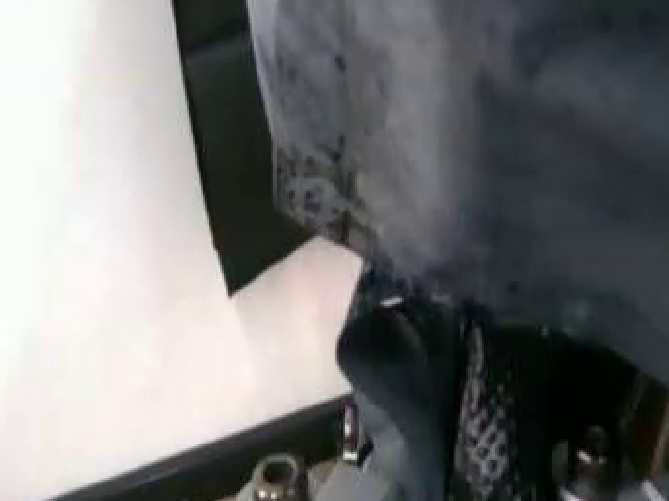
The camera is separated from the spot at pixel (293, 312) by 47.2cm.
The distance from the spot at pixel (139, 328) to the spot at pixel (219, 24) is 19.0cm.
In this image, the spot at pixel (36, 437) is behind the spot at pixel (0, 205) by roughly 9.5cm.
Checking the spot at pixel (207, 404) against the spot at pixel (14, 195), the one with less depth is the spot at pixel (14, 195).
